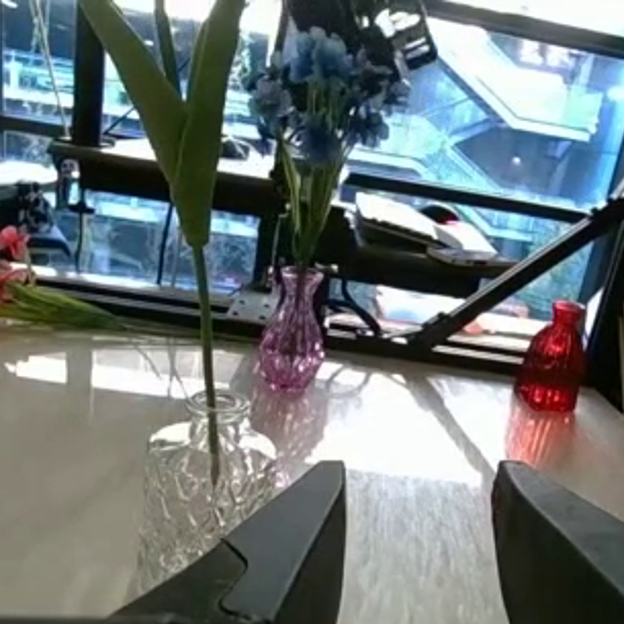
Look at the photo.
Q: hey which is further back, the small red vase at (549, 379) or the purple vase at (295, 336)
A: the small red vase
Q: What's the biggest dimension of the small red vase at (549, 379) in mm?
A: 118 mm
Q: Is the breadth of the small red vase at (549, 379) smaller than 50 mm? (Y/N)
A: N
